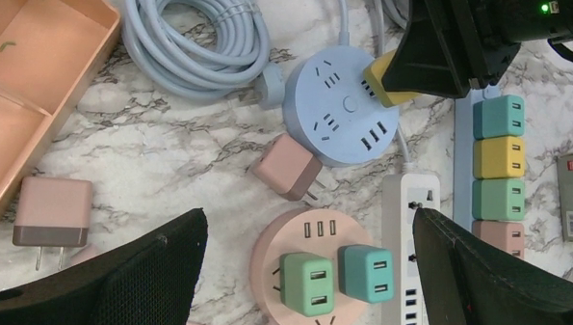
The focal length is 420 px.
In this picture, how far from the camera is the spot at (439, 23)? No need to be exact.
about 25 centimetres
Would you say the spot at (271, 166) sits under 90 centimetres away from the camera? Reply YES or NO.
YES
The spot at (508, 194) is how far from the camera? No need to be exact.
about 38 centimetres
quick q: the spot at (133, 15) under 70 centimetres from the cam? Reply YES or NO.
YES
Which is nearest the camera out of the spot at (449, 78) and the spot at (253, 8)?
the spot at (449, 78)
